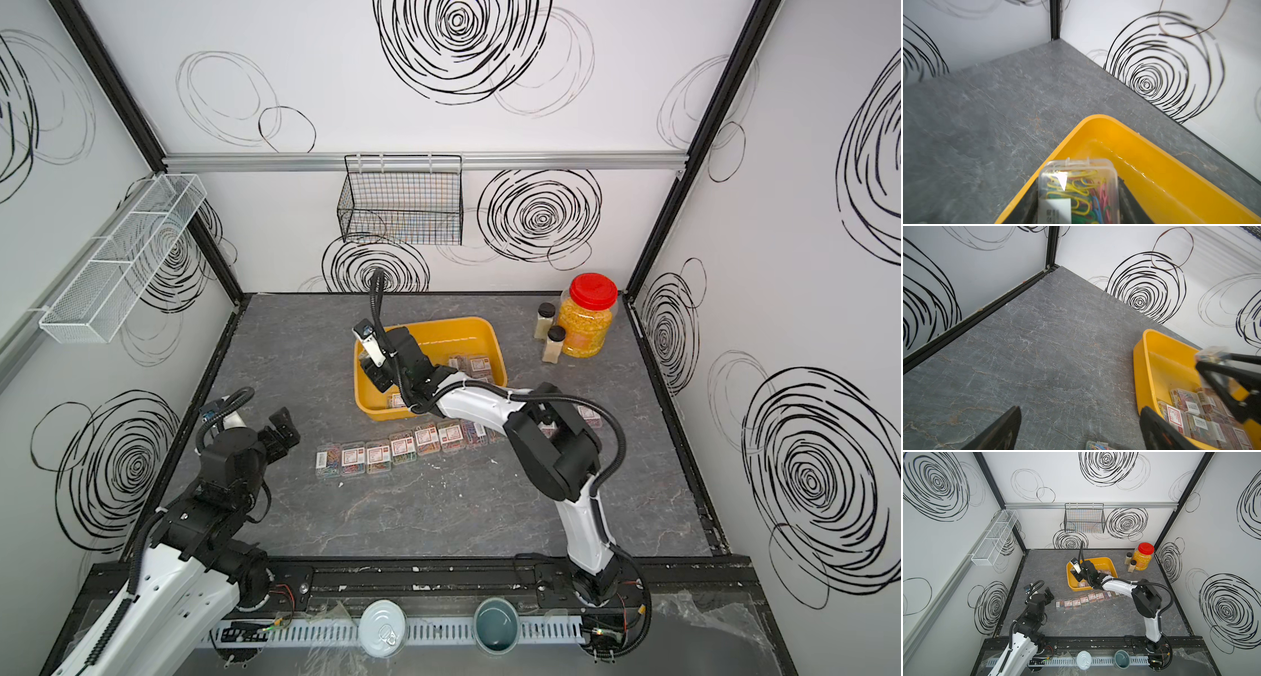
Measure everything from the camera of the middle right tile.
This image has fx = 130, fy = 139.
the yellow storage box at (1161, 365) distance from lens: 38.7cm
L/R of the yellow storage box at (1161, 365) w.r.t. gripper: right
